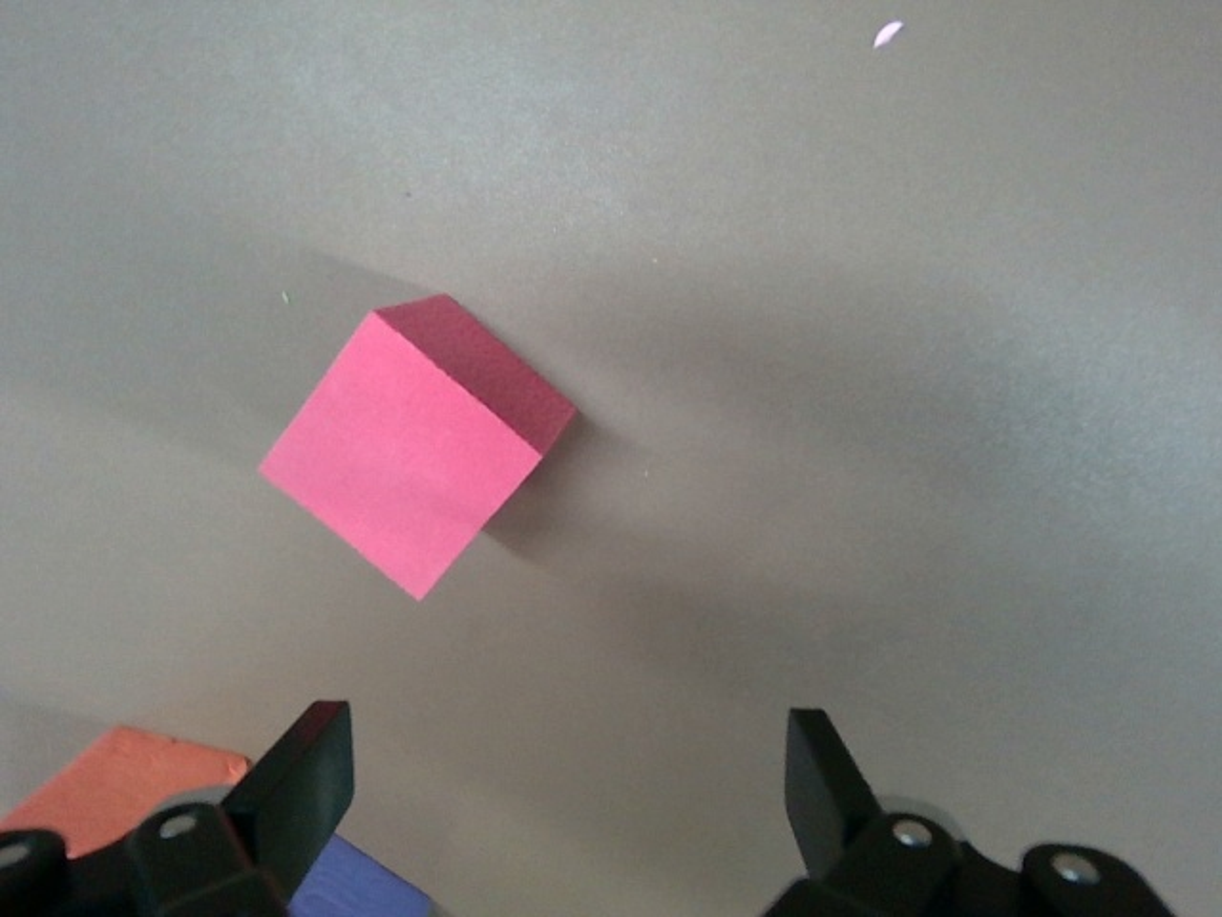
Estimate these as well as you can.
To pick up the pink block, how wide is it across in mm? Format: JSON
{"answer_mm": 58}
What's the depth of the pink block in this frame in mm? Format: JSON
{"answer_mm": 200}
